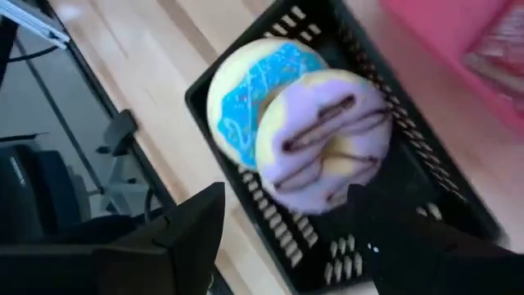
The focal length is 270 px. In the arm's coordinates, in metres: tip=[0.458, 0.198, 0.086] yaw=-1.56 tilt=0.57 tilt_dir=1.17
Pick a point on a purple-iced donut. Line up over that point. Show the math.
Purple-iced donut: at (327, 147)
Where the gripper would land: (315, 178)
Offset right in the image ≈ 0.003 m
Offset up in the image ≈ 0.015 m
Image right, in the arm's axes = (cos(yaw), sin(yaw)) = (cos(-1.56), sin(-1.56)) = (0.011, -1.000)
Image up, in the arm's axes = (-sin(yaw), cos(yaw)) = (1.000, 0.011)
Move = offset right × image right + offset up × image up = 0.003 × (0.011, -1.000) + 0.015 × (1.000, 0.011) = (0.015, -0.003) m
New position = tip + move = (0.458, 0.198) + (0.015, -0.003) = (0.473, 0.195) m
Length of the move = √(0.015² + (-0.003)²) = 0.015 m
Lined up before the move (within 0.02 m)? 0.015 < 0.02, so yes
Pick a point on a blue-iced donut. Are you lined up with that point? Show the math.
Blue-iced donut: at (246, 94)
Where the gripper would land: (315, 178)
Offset right in the image ≈ -0.038 m
Offset up in the image ≈ 0.043 m
Image right, in the arm's axes = (cos(yaw), sin(yaw)) = (cos(-1.56), sin(-1.56)) = (0.011, -1.000)
Image up, in the arm's axes = (-sin(yaw), cos(yaw)) = (1.000, 0.011)
Move = offset right × image right + offset up × image up = -0.038 × (0.011, -1.000) + 0.043 × (1.000, 0.011) = (0.043, 0.038) m
New position = tip + move = (0.458, 0.198) + (0.043, 0.038) = (0.501, 0.236) m
Length of the move = √(0.043² + 0.038²) = 0.057 m
Lined up (within 0.02 m)? 0.057 ≥ 0.02, so no
